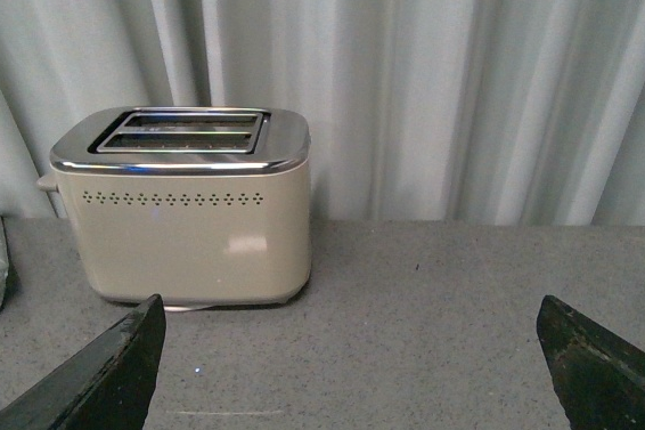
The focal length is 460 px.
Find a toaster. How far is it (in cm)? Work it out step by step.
Location: (190, 205)
Edge pixels: (65, 208), (309, 208)
Apparent size = 309 - 65 = 244 px
Actual size ≈ 23.9 cm
Distance from the camera = focal length * actual size / apparent size = 460 * 23.9 / 244 = 45.1 cm
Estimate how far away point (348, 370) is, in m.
0.433
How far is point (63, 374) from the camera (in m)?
0.072
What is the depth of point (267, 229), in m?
0.440
